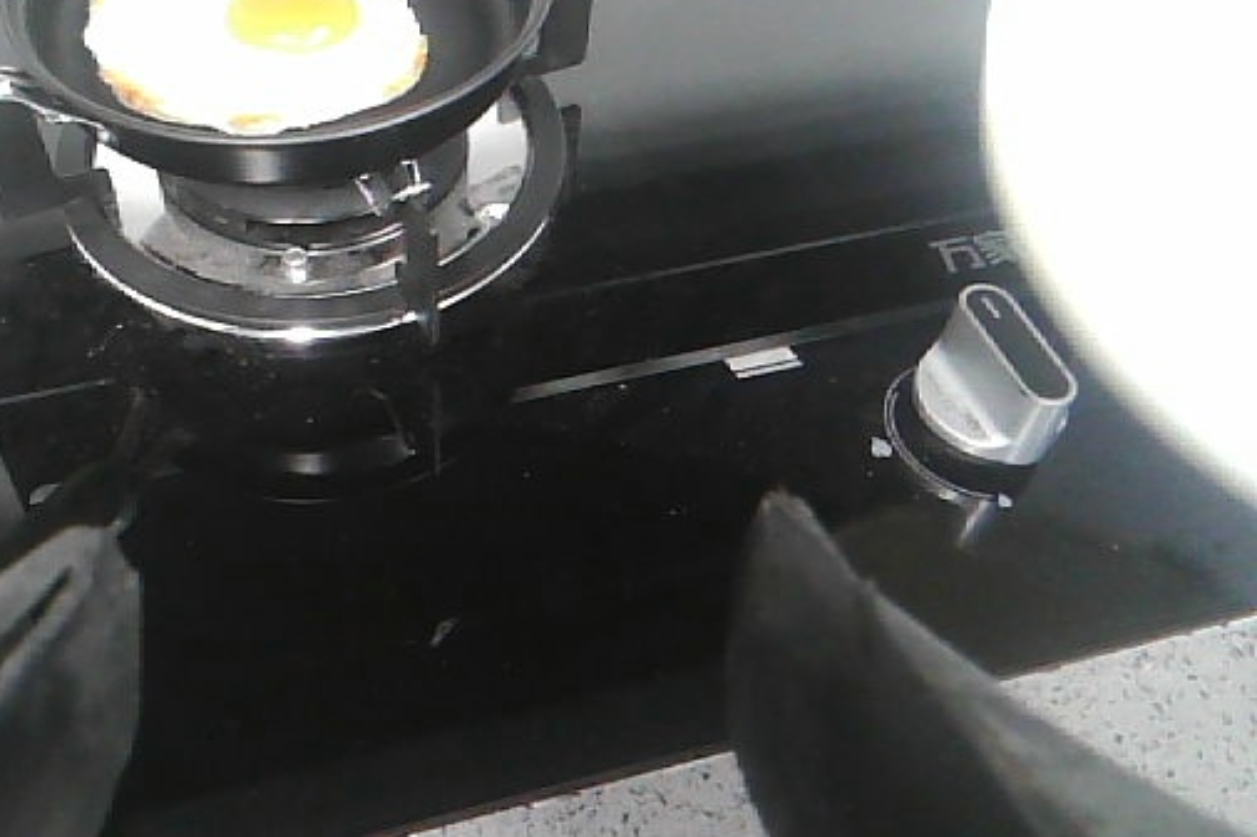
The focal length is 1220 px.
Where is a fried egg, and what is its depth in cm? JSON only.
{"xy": [244, 36], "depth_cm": 36.7}
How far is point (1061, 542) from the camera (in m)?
0.335
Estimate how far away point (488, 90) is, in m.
0.339
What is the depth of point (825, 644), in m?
0.094
